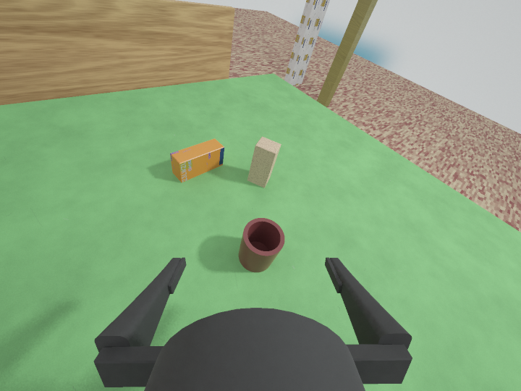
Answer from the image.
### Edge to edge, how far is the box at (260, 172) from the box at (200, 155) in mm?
Roughly 49 mm.

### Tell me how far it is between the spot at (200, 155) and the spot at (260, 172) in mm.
Roughly 91 mm.

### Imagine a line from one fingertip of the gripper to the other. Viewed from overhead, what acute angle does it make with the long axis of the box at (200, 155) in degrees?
Roughly 43°.

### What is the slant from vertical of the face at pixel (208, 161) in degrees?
Roughly 0°.

